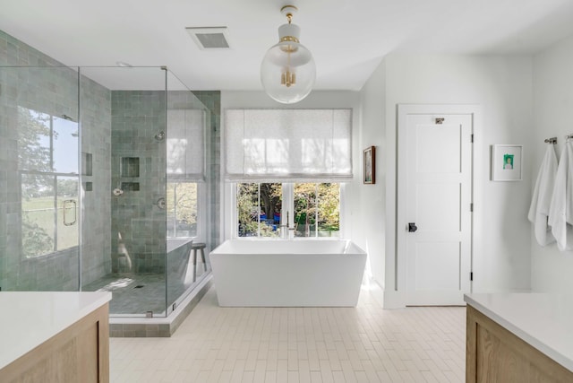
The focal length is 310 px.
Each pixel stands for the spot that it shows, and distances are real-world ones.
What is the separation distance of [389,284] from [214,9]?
312 centimetres

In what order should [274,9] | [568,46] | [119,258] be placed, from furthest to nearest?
1. [119,258]
2. [568,46]
3. [274,9]

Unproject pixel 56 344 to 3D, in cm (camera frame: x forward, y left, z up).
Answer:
(103, 77, -51)

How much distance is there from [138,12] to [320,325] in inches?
125

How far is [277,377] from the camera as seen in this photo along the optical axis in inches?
85.0

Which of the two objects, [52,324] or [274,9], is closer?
[52,324]

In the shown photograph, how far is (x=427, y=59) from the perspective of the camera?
3348 millimetres

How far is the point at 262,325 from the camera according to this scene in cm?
298

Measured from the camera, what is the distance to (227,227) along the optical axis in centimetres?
459

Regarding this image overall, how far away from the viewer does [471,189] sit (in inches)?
133

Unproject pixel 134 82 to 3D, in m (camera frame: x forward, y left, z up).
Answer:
(3.56, 1.75, 1.25)

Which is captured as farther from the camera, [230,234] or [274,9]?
[230,234]

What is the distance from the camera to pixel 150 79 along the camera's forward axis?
3.30m

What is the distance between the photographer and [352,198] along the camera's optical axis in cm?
454

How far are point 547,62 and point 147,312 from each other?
15.4 ft

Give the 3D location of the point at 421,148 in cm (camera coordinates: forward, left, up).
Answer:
(336, -147, 47)

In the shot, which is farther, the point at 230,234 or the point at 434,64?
the point at 230,234

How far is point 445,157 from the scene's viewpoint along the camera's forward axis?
3.36 m

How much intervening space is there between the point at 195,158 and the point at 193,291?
5.16ft

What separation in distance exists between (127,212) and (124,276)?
81 centimetres

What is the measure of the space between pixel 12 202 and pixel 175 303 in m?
1.78

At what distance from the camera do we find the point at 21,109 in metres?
2.95

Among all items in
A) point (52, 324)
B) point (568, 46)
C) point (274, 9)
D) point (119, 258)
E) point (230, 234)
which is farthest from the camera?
point (230, 234)
